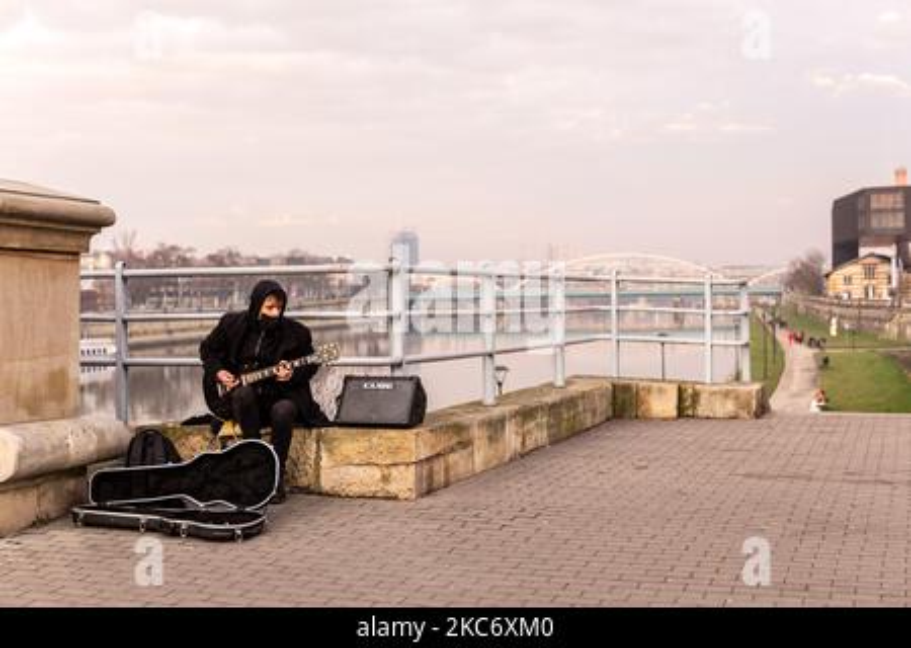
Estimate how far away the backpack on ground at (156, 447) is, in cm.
640.6
